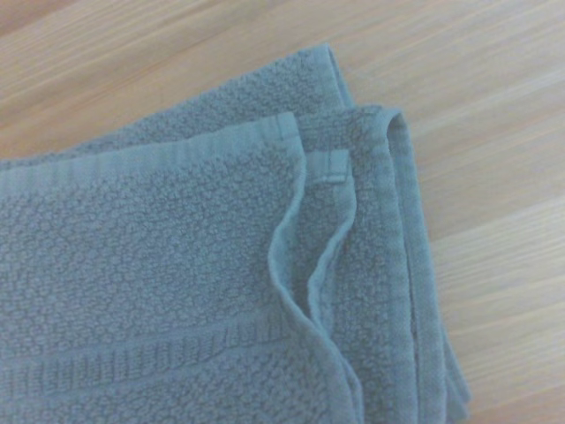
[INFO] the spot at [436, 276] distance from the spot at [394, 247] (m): 0.023
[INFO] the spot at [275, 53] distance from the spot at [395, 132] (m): 0.075
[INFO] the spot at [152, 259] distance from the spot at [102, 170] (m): 0.050
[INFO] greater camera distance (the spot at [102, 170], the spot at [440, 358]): spot at [102, 170]
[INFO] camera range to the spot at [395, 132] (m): 0.238
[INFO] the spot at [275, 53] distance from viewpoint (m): 0.269
